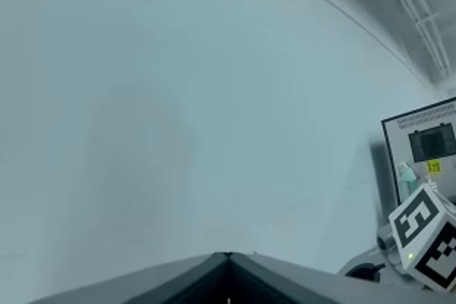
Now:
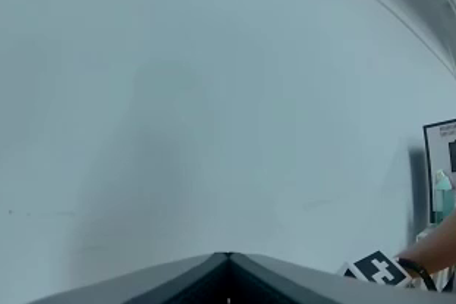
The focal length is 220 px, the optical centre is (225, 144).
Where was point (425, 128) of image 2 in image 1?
[384, 122]
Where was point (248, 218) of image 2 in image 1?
[209, 236]
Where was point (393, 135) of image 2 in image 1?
[352, 133]
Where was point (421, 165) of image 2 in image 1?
[383, 158]
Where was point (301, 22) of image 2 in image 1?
[250, 29]
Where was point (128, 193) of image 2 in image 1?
[77, 226]
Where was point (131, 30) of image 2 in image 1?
[69, 50]
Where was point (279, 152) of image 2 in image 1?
[235, 164]
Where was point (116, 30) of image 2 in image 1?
[54, 51]
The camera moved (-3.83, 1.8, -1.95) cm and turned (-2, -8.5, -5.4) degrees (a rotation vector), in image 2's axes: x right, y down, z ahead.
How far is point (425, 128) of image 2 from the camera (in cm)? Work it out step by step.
Same point in image 1: (384, 122)
Lens distortion: too large to triangulate
Estimated depth ≈ 83.8 cm
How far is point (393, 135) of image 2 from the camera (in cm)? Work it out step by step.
Same point in image 1: (352, 133)
Lens distortion: too large to triangulate
Estimated depth ≈ 88.2 cm
